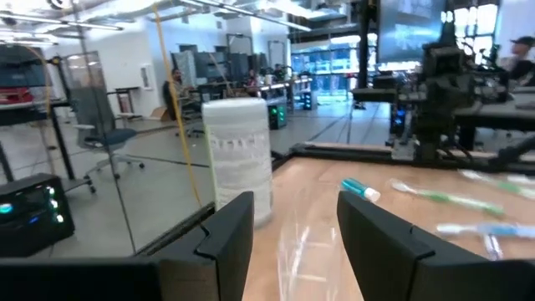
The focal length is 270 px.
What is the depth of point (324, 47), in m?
5.380
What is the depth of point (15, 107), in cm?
235.7
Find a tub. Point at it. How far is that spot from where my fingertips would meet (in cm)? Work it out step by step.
Where the fingertips would meet: pixel (294, 200), depth ≈ 11.0 cm
Tub: pixel (240, 159), depth ≈ 42.4 cm
Forward = object depth − fingertip depth = 42.4 − 11.0 = 31.4 cm
Right of the fingertips ≈ -5.6 cm
Down from the fingertips ≈ -1.0 cm
Total distance = √(forward² + right² + down²) = √(31.4² + (-5.6)² + (-1.0)²) = 31.9 cm
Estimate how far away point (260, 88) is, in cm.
521.7
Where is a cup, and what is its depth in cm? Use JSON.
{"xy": [303, 250], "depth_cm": 39.7}
